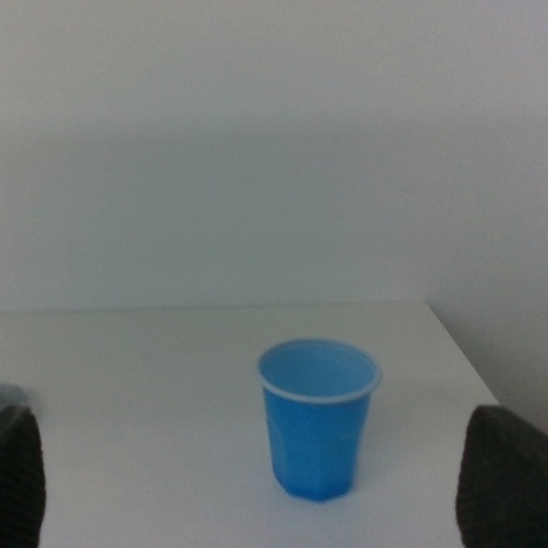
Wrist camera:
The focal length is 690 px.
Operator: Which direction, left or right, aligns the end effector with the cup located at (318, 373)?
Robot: right
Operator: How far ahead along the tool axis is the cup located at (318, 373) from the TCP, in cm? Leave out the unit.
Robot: 27.3
